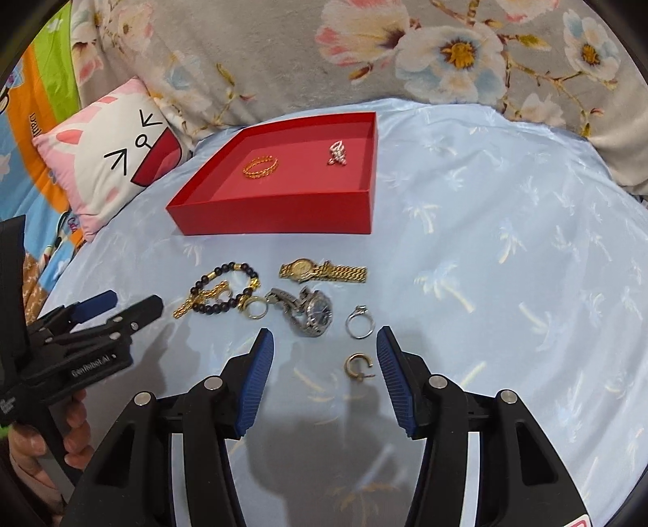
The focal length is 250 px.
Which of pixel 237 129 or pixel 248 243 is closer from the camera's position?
pixel 248 243

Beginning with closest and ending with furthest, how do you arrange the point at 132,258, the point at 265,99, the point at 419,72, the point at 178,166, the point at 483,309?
the point at 483,309
the point at 132,258
the point at 419,72
the point at 265,99
the point at 178,166

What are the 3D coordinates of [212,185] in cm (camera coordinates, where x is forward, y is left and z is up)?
(33.5, 17.1, 13.2)

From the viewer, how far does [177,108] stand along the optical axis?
49.2cm

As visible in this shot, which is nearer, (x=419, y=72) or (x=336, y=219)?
(x=336, y=219)

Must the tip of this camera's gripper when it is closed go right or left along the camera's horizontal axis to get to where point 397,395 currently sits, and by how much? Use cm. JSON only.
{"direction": "right", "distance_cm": 2.6}

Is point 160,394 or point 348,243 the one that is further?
point 348,243

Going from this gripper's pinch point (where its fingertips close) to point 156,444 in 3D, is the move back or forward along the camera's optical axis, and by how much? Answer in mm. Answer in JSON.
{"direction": "back", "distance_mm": 81}

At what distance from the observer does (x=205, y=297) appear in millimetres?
215

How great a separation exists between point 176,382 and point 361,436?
0.147 metres

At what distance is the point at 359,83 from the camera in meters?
0.392

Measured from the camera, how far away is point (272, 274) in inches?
8.72

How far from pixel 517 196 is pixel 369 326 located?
24.1 centimetres

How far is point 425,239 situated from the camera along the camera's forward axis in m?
0.218

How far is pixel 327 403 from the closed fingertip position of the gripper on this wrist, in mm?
48

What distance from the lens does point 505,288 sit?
0.169m

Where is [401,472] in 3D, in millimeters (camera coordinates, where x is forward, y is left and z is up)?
(106, -44, -116)

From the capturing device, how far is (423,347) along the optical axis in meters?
0.156

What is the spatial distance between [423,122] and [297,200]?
0.950ft

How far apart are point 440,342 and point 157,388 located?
0.739 ft

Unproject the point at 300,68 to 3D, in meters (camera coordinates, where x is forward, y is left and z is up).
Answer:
(0.378, 0.049, 0.409)

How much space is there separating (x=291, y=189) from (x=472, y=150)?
0.890 feet

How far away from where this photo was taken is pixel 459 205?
239mm

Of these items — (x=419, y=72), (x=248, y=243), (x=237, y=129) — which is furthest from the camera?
(x=237, y=129)

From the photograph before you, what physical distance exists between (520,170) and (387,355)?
0.335 meters

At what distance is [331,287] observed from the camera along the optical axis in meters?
0.202

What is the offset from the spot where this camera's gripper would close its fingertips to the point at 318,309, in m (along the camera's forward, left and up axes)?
(0.043, 0.006, 0.011)
